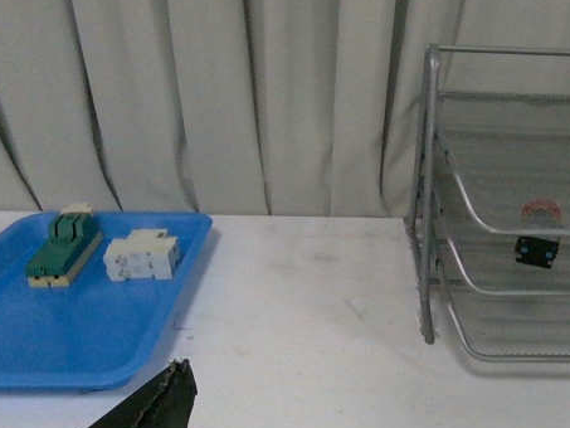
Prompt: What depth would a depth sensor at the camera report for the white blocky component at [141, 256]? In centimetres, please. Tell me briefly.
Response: The depth is 59.0 centimeters.

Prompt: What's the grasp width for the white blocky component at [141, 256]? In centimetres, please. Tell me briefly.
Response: It measures about 8.5 centimeters.

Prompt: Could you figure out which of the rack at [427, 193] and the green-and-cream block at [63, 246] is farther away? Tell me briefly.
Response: I think the green-and-cream block.

